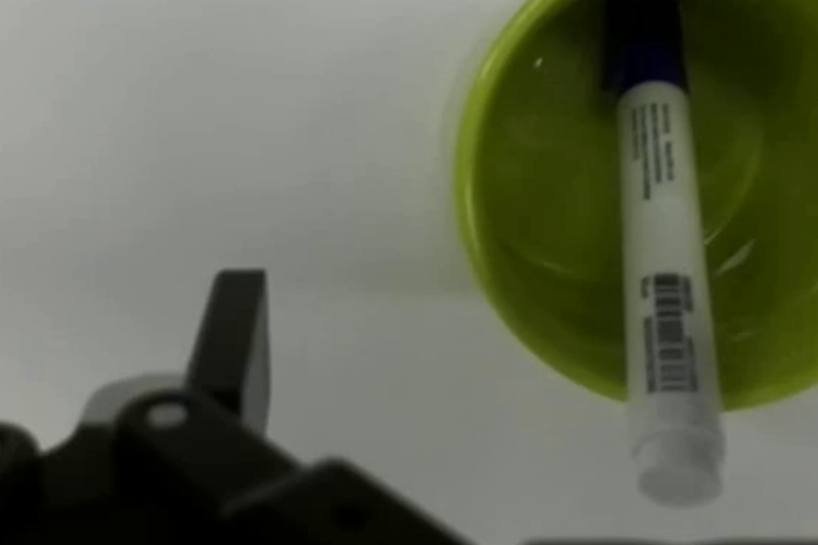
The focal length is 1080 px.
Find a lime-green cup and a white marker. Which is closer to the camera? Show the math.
Lime-green cup: pixel (814, 75), depth ≈ 22.5 cm
White marker: pixel (678, 441), depth ≈ 16.4 cm
Comparison: 16.4 < 22.5
Closer: white marker
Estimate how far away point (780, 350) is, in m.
0.207
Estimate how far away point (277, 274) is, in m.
0.288
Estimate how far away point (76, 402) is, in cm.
29.5
